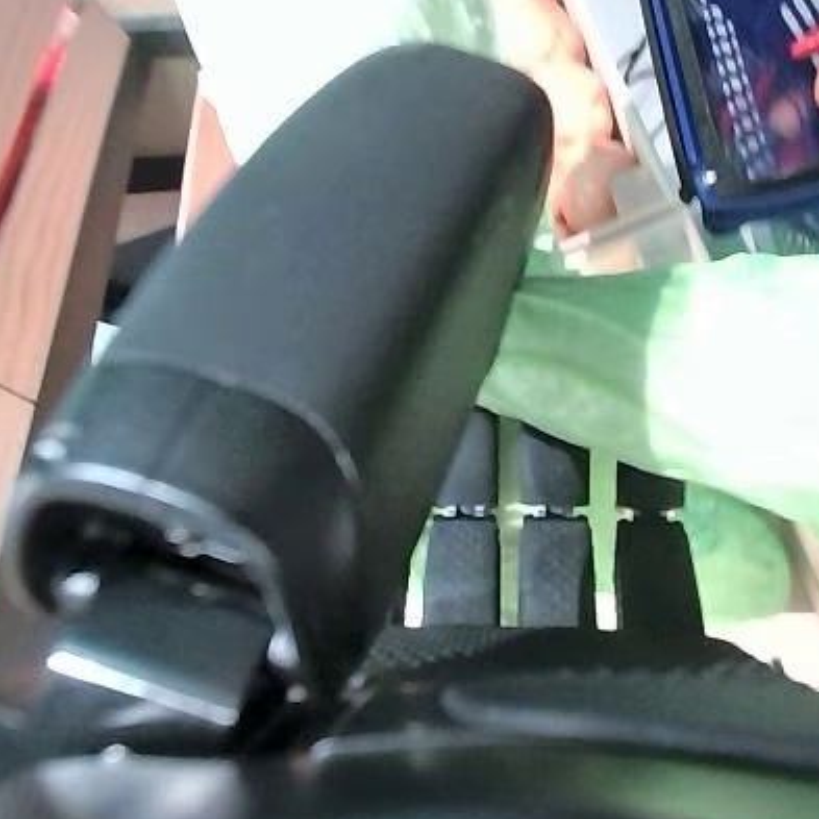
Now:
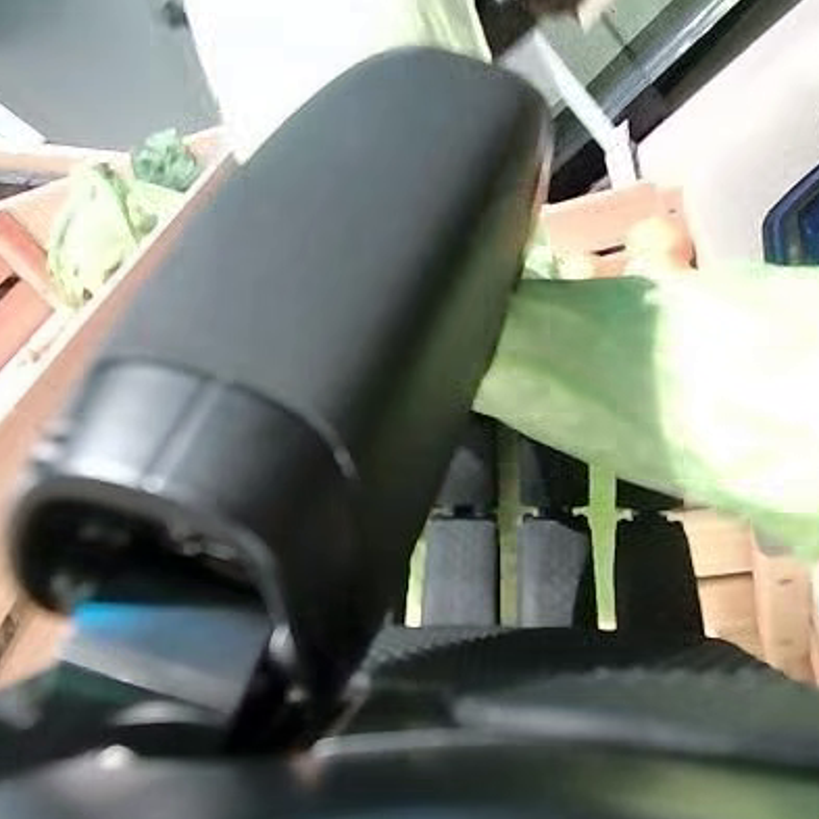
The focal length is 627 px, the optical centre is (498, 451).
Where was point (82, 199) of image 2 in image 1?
out of view
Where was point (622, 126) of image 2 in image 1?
out of view
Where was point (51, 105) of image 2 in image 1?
out of view
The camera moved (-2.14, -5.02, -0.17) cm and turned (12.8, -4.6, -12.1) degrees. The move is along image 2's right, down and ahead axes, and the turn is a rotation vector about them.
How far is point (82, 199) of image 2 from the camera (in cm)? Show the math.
Match in image 1: out of view, so can't triangulate
Depth by eye ≈ 49.5 cm
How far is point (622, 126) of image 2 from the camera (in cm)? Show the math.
Match in image 1: out of view, so can't triangulate
Depth by eye ≈ 177.0 cm
